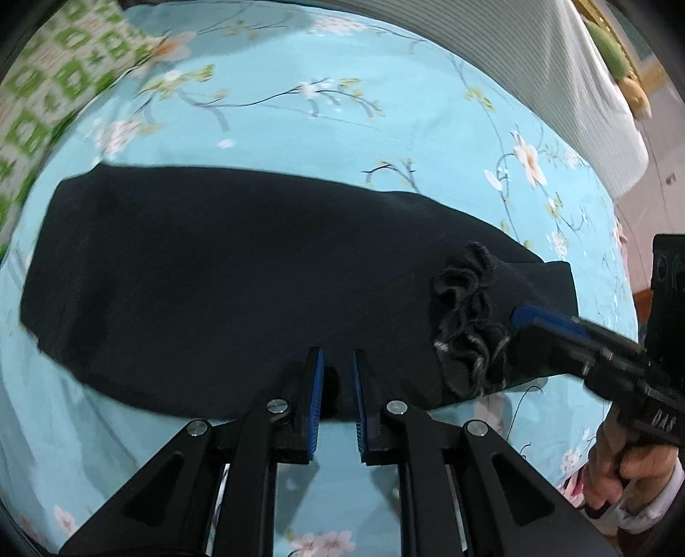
Let me know the depth of the spot at (150, 279). I need it in centimetres. Roughly is fine. Just the number.
12

What's the distance to the ruffled hem at (471, 326) from the camera position, in centimetres? Roughly is fine. Just the number.
15

If I'm looking through this camera, how far away is the spot at (220, 376), in centimetres? Roughly is fine. Just the number.
12

Would you say the spot at (436, 121) sits under 10cm away from the camera? Yes or no?
No.

From the camera, how far is the spot at (516, 168), in centimetres? Roughly is fine. Just the number.
30

For the spot at (485, 86) and the spot at (141, 288), which is farther from the camera?
spot at (485, 86)

